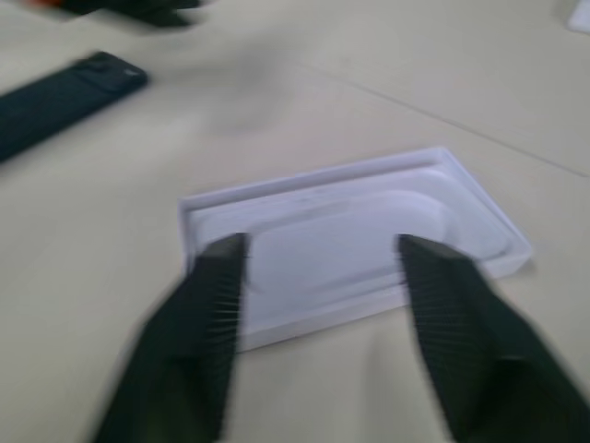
The depth of the spot at pixel column 532, row 253 is 8 inches.
A straight line from the spot at pixel column 274, row 209 to the spot at pixel column 532, row 253 would be 6 inches long.
In this photo, of the spot at pixel column 471, row 142 and the spot at pixel column 274, row 209, the more distant one is the spot at pixel column 471, row 142.
Depth comparison of the spot at pixel column 401, row 113 and the spot at pixel column 565, row 173: the farther is the spot at pixel column 401, row 113.
The distance between the camera and the spot at pixel column 137, row 92 comes out to 12 inches.
The z-distance from the camera to the spot at pixel column 461, row 266 is 3 inches.
The straight-line distance between the spot at pixel column 137, row 92 and the spot at pixel column 461, row 266 is 12 inches.
